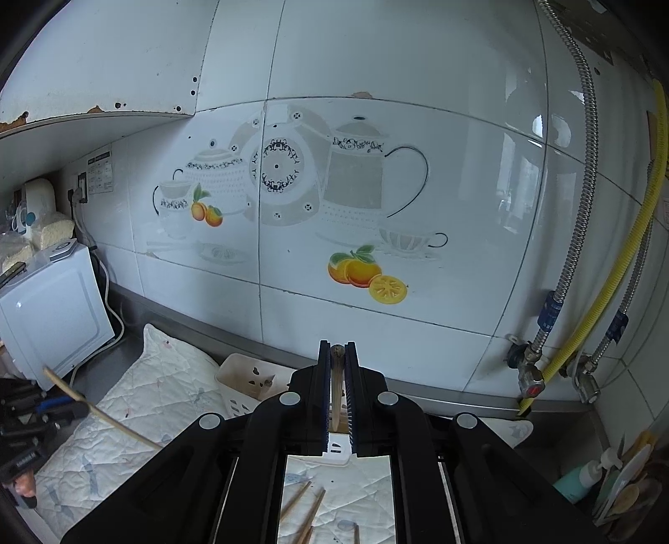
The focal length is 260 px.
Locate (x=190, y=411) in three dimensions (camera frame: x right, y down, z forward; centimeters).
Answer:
(-25.6, 22.6, 36.9)

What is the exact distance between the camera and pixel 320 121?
0.246 metres

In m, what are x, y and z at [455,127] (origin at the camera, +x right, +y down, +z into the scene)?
(0.127, -0.164, 0.210)

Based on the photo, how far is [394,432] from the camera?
0.224ft

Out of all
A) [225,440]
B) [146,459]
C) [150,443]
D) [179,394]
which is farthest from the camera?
[179,394]

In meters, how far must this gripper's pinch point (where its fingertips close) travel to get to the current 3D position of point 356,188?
0.201

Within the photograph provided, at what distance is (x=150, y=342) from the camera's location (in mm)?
459

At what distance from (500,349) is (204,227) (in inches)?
18.23

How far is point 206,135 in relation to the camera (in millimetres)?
284

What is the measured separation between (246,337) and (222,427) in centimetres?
37.3

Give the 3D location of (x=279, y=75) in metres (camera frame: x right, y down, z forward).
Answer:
(-0.065, -0.252, 0.229)

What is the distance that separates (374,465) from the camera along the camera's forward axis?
32.9cm

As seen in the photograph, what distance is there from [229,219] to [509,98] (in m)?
0.387

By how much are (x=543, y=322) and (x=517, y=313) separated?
0.042m

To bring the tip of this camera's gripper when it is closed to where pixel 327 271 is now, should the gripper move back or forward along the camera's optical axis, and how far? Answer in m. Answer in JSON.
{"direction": "forward", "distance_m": 0.192}

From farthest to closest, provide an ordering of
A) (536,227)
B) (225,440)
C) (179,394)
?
(179,394)
(536,227)
(225,440)

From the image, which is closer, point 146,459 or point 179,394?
point 146,459

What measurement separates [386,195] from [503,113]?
0.171m

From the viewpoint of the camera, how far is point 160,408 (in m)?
0.355

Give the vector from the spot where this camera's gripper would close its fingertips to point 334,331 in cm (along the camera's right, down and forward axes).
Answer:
(0.0, 2.8, 22.8)

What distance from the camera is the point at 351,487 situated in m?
0.293

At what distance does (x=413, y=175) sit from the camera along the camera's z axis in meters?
0.246

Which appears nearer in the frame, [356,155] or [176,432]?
[356,155]

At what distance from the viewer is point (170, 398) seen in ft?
1.246

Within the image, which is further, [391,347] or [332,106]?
[391,347]

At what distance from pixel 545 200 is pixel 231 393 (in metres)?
0.443

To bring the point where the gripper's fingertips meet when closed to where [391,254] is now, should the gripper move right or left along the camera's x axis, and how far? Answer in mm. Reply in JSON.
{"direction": "right", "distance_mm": 65}
